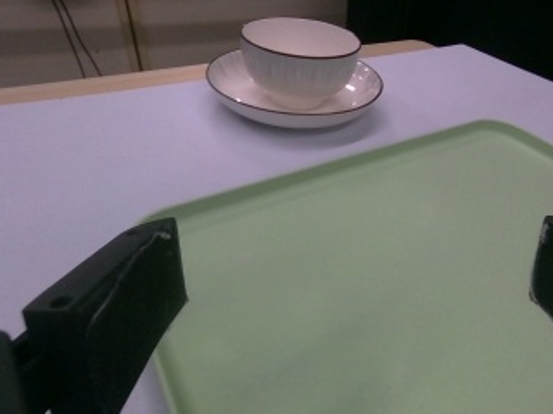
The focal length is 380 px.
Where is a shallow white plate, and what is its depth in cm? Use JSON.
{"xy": [265, 111], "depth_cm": 32.3}
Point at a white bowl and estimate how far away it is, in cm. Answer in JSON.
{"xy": [279, 38], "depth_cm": 39.1}
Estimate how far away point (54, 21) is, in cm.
119.2
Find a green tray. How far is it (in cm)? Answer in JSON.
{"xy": [360, 313], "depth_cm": 21.0}
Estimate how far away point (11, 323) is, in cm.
18.8
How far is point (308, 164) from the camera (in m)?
0.32
